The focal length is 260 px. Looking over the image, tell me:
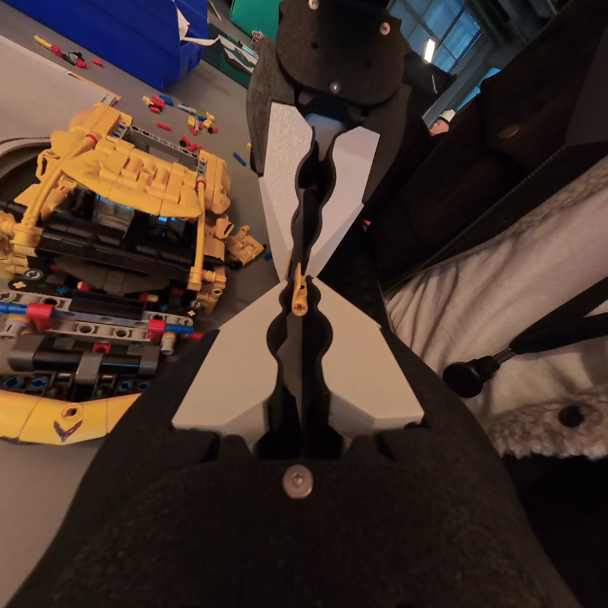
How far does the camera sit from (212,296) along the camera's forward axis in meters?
0.189

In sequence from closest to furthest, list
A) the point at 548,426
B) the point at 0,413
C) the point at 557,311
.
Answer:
1. the point at 0,413
2. the point at 548,426
3. the point at 557,311

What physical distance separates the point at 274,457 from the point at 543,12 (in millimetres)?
6612

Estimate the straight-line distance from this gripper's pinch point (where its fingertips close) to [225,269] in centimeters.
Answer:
11.7

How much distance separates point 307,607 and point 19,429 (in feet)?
0.419

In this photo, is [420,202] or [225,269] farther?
[420,202]

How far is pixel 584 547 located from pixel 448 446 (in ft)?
0.557

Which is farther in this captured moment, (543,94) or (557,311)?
(543,94)

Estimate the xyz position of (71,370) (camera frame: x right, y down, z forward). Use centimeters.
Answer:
(-11.1, 3.1, 12.1)

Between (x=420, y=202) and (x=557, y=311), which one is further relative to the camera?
(x=420, y=202)

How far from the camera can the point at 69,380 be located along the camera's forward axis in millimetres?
118

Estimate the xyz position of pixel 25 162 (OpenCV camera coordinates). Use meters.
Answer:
(-0.214, -0.109, 0.196)

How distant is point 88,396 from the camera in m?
0.124

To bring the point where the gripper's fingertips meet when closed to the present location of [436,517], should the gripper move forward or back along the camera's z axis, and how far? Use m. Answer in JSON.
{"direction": "back", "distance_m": 0.108}

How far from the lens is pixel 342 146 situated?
0.147m

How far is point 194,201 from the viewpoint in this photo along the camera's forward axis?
168mm

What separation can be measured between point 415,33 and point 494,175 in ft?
22.710

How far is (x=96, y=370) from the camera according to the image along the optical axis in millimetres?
123

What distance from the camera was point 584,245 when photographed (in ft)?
0.640

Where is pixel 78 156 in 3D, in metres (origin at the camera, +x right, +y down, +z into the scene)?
(-0.124, -0.081, 0.140)

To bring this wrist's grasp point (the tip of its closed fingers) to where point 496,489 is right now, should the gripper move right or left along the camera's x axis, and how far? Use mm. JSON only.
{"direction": "right", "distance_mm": 39}

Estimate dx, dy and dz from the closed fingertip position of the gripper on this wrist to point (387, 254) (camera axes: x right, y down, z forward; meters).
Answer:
(0.116, -0.055, 0.204)

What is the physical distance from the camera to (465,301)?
0.254 meters

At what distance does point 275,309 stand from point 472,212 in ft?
0.909

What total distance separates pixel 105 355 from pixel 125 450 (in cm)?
9.1

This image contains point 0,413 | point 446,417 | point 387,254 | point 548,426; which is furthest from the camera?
point 387,254

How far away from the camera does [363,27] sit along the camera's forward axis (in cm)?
13.9
